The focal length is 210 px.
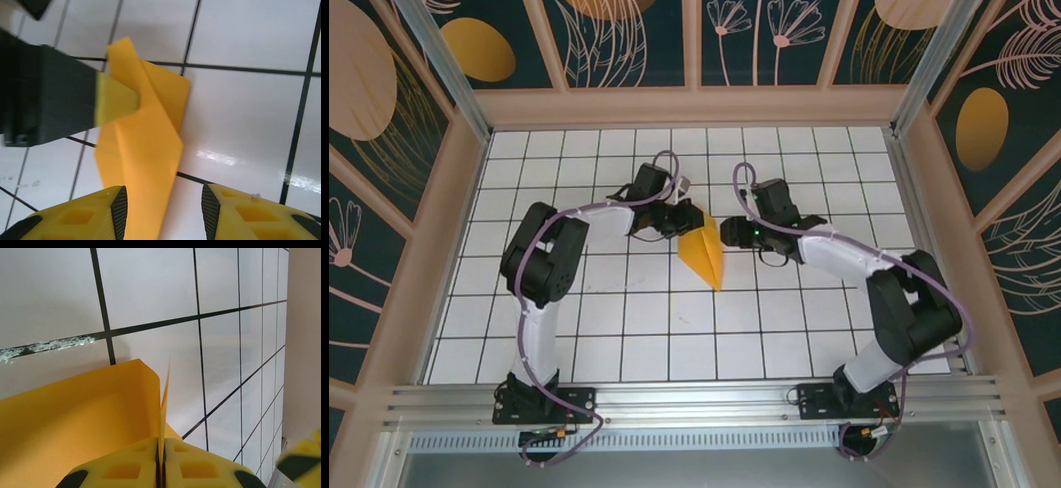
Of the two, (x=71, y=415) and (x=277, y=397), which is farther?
(x=277, y=397)

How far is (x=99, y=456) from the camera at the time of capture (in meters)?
0.118

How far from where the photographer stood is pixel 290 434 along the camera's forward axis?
24.74 inches

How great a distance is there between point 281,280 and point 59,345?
0.466 meters

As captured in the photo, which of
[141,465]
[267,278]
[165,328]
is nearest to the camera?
[141,465]

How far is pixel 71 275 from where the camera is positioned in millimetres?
99

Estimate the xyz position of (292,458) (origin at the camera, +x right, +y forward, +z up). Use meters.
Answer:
(0.083, 0.132, -0.057)

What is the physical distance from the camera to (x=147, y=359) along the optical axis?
0.143m

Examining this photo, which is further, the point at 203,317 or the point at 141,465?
the point at 203,317

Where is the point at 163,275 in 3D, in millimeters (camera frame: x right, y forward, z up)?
(2, 149, 65)

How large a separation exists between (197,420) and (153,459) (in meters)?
0.140

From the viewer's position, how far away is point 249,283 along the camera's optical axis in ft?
0.927

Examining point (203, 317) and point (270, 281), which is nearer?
point (203, 317)

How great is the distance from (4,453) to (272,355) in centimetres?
44.0

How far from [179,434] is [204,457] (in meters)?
0.113

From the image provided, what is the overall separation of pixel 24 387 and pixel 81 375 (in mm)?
26

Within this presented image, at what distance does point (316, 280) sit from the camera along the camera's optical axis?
49.6 centimetres

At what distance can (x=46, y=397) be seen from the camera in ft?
0.311

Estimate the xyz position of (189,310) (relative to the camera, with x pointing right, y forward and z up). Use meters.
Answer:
(0.024, 0.178, 0.048)

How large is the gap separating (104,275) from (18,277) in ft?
0.139

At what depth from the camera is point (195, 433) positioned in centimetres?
20.2

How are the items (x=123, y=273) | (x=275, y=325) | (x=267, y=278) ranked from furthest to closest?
(x=275, y=325)
(x=267, y=278)
(x=123, y=273)

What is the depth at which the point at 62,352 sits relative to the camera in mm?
99
